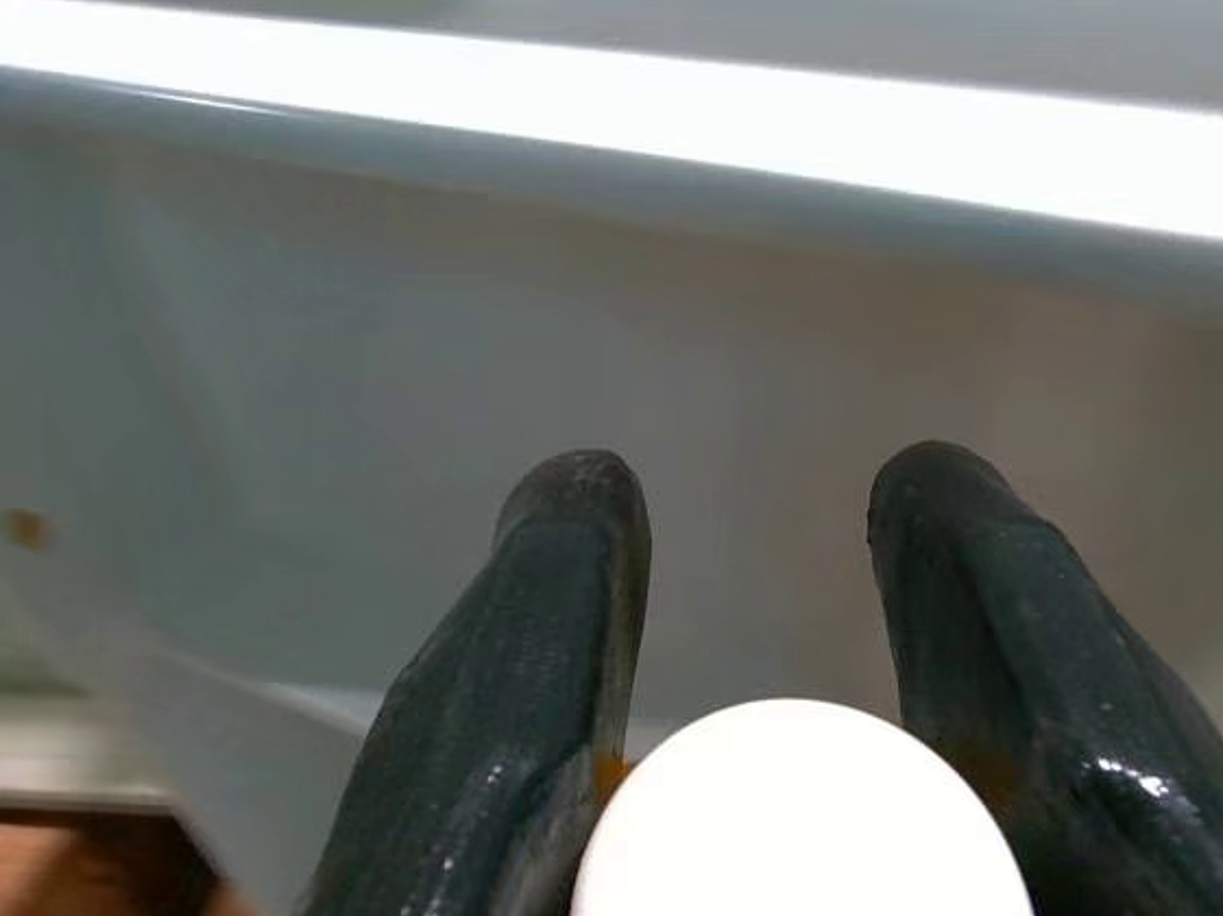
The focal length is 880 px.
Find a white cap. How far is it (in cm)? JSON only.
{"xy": [805, 834], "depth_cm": 5.7}
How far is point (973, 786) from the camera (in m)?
0.068
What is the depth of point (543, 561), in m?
0.070
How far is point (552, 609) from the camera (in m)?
0.065
